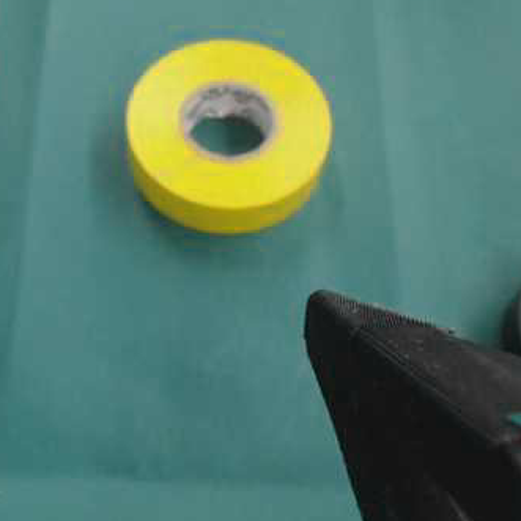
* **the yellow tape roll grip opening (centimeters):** 7
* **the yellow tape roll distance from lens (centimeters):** 35
